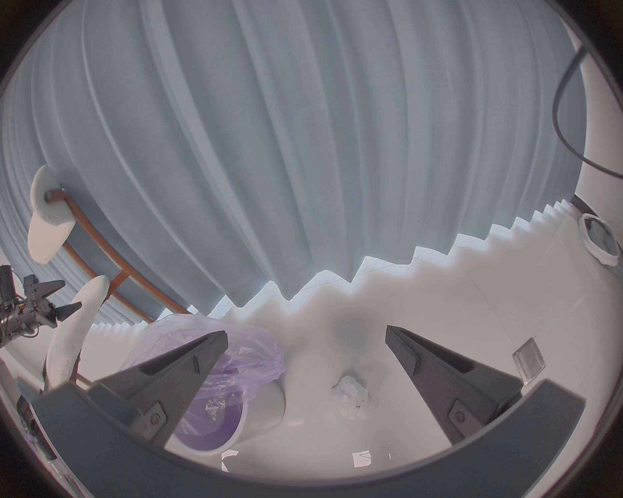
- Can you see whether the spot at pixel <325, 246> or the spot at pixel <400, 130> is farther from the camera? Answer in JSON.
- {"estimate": "spot at pixel <325, 246>"}
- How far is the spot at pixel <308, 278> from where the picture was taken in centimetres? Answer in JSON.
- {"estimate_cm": 62.3}
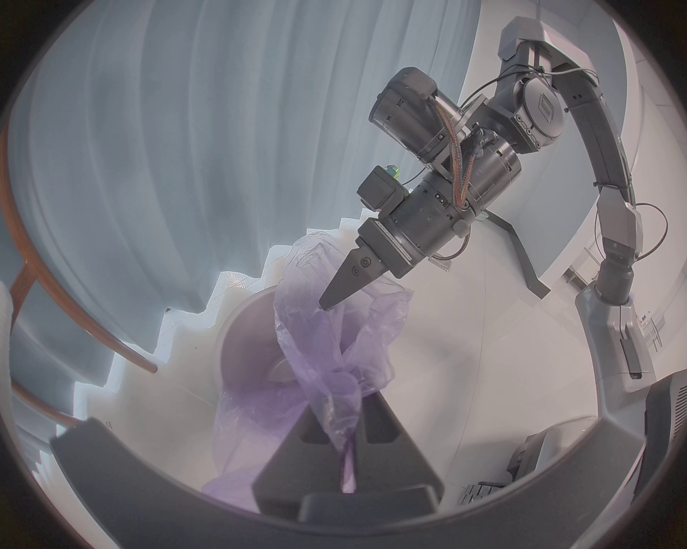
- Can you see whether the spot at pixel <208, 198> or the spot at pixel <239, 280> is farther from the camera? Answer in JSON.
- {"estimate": "spot at pixel <239, 280>"}
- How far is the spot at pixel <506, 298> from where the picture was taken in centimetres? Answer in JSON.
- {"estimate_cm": 75.9}
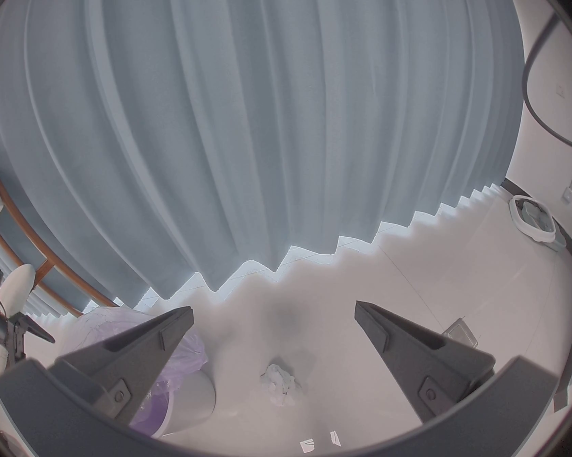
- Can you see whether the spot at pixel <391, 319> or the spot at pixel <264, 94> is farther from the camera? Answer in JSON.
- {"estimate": "spot at pixel <264, 94>"}
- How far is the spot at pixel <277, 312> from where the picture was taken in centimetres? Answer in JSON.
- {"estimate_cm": 53.0}
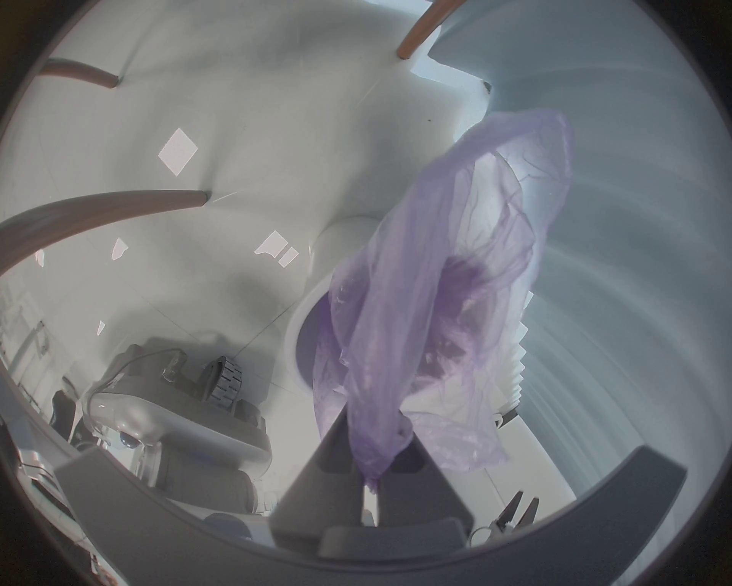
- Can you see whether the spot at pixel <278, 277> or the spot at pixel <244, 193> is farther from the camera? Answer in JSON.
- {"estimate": "spot at pixel <278, 277>"}
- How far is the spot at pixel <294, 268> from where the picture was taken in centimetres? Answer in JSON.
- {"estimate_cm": 35.7}
